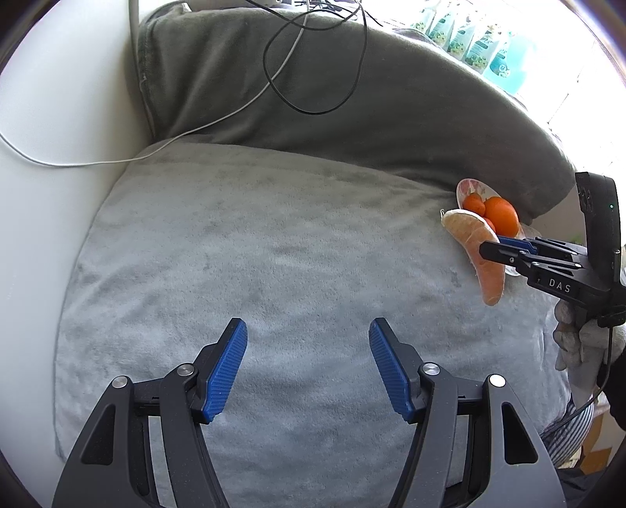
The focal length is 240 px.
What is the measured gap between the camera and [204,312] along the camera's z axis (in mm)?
199

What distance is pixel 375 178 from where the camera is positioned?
31.0cm

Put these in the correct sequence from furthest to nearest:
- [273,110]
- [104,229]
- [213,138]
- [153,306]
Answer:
1. [213,138]
2. [273,110]
3. [104,229]
4. [153,306]

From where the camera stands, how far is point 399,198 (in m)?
0.302

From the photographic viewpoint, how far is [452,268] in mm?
270

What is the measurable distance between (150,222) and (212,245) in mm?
85

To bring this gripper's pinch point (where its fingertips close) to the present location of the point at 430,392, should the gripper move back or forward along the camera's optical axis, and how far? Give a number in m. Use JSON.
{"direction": "back", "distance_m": 0.068}

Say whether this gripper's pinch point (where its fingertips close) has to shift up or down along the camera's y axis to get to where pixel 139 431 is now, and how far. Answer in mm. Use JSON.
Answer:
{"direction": "down", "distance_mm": 21}

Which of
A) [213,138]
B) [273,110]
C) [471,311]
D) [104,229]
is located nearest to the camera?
[104,229]

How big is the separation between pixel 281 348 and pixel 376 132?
11.87 inches

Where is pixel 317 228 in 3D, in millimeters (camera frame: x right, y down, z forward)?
(10, -34, 260)

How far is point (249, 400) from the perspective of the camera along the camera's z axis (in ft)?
0.561

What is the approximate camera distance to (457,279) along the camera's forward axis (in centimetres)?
26.4

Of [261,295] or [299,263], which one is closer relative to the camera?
[261,295]

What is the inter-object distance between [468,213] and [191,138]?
0.373 metres

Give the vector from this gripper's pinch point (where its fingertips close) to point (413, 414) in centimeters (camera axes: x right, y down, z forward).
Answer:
(3.3, 1.4, -7.2)

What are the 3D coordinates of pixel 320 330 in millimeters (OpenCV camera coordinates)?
(11, 64, 212)

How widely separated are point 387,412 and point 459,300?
0.527 ft

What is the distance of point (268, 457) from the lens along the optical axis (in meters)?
0.148

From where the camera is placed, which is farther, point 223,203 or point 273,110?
point 273,110

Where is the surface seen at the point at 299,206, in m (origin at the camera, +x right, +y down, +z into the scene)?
(-0.010, -0.059, 0.268)

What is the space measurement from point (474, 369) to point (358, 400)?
0.151 meters

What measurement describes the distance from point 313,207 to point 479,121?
28.2cm

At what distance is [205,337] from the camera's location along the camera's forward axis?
0.189m

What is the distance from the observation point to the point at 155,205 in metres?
0.236

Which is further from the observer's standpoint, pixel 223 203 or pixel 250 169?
pixel 250 169

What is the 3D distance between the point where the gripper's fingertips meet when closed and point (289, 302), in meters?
0.090
